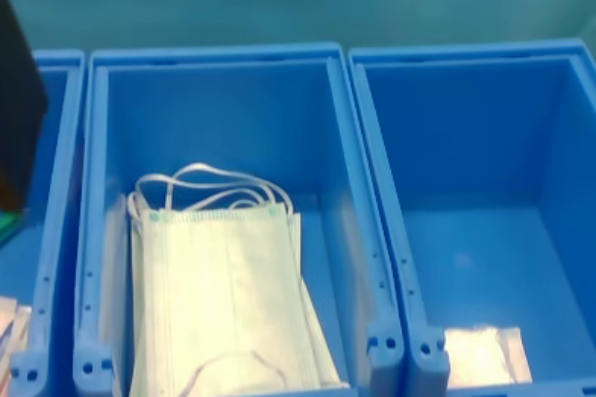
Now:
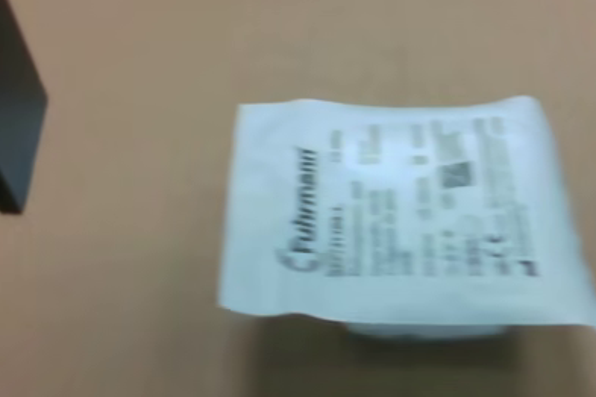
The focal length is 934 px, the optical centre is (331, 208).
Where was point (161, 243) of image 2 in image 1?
out of view
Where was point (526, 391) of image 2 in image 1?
out of view
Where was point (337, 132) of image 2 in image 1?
out of view
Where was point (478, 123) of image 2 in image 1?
out of view
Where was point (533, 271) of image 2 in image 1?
out of view
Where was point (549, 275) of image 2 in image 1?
out of view
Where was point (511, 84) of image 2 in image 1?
out of view
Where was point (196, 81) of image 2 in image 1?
out of view
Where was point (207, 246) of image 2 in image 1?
out of view
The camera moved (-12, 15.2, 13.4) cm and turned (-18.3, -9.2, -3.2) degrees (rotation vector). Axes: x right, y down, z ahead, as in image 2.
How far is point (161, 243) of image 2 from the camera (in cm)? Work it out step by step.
Same point in image 1: out of view, so can't triangulate
Estimated depth ~ 26.2 cm
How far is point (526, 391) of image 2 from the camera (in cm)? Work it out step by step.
Same point in image 1: out of view, so can't triangulate
Estimated depth ~ 22.9 cm
